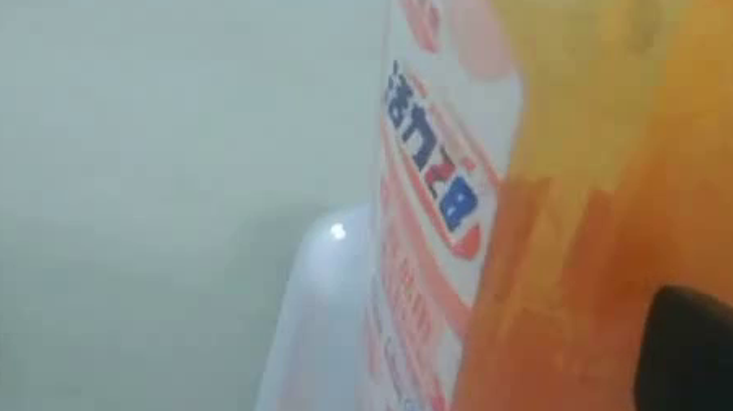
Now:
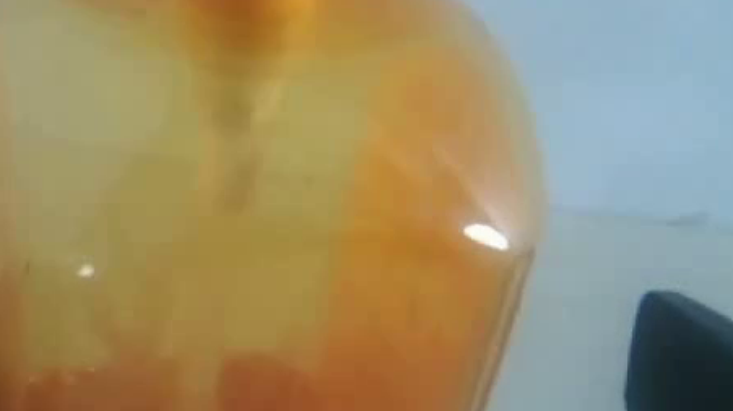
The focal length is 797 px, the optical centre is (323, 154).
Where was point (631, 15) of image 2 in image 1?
out of view
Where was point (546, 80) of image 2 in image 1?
out of view
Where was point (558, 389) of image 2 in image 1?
out of view
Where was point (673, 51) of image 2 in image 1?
out of view
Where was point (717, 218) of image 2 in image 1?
out of view
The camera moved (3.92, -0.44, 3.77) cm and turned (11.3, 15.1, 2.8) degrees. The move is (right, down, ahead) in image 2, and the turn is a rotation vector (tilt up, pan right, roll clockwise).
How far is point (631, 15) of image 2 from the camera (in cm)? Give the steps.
Match in image 1: out of view, so can't triangulate
Depth ≈ 40.9 cm
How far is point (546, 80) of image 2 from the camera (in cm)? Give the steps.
Match in image 1: out of view, so can't triangulate
Depth ≈ 43.0 cm
